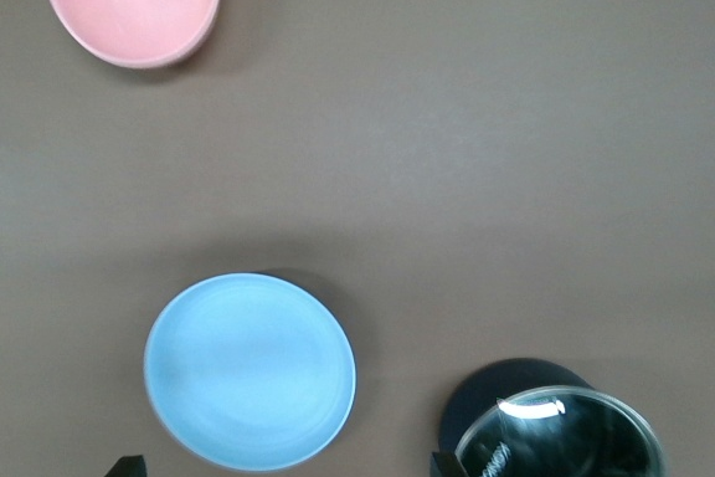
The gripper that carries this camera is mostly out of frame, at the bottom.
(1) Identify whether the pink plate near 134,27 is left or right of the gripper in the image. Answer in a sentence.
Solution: In this image, the pink plate near 134,27 sits on the gripper's left.
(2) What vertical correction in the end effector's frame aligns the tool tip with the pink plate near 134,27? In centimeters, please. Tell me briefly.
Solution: The gripper should go 25.2 centimeters up.
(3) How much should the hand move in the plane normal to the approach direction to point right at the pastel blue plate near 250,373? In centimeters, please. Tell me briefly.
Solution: It's 5.5 centimeters to the left and 5.9 centimeters down.
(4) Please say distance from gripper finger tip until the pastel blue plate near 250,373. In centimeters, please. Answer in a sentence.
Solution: The straight-line distance between the gripper tips and the pastel blue plate near 250,373 is 31.1 centimeters.
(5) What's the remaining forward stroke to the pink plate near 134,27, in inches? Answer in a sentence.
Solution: The along-axis distance from the fingertips to the pink plate near 134,27 works out to 10.8 inches.
